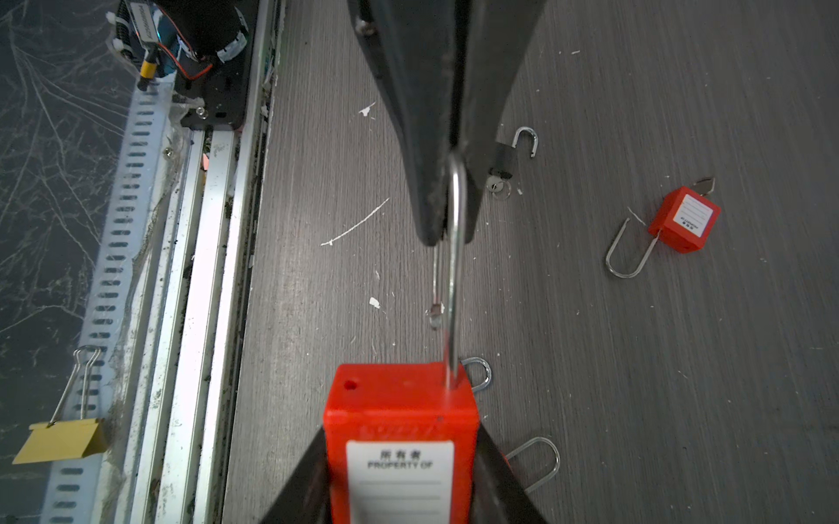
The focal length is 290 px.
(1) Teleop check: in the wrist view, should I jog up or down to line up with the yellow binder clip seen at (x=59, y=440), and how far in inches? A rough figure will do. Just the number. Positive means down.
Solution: +5
